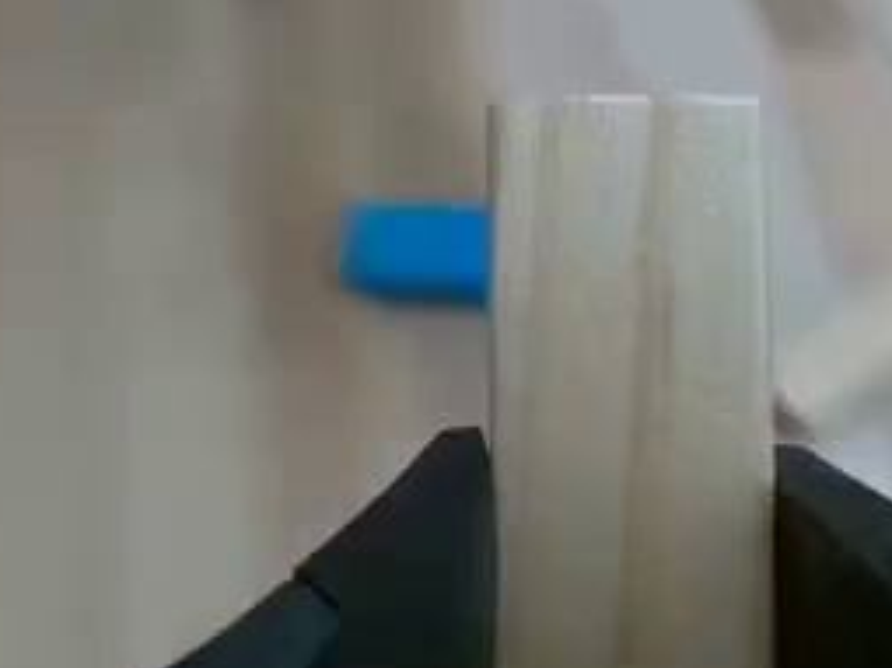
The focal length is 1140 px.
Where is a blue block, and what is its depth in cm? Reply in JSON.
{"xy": [418, 246], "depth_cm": 32.6}
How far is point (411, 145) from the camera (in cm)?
35.7
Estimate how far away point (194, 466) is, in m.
0.319
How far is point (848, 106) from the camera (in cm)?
35.0
